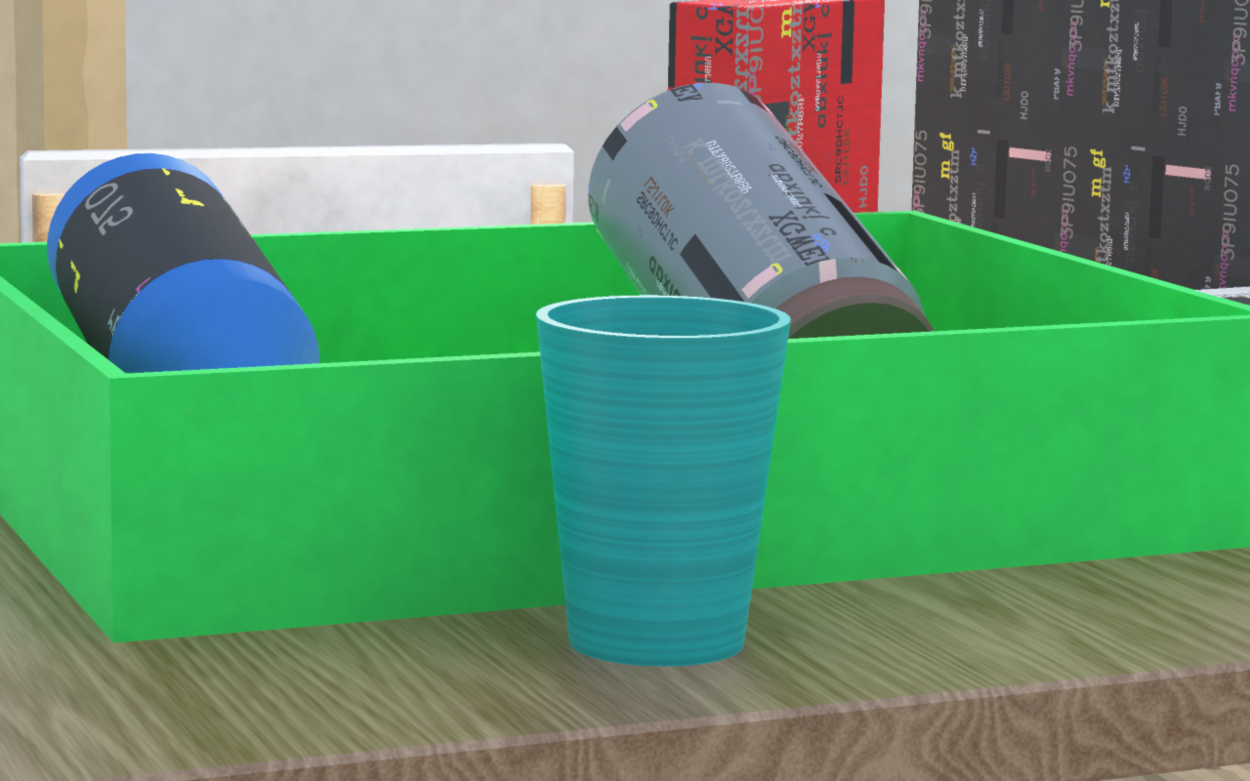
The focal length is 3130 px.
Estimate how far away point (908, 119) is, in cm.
420.3
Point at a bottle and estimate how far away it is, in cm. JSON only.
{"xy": [170, 272], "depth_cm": 97.4}
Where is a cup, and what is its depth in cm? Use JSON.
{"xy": [660, 468], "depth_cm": 84.2}
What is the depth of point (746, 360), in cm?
84.1
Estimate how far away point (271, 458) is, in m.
0.879
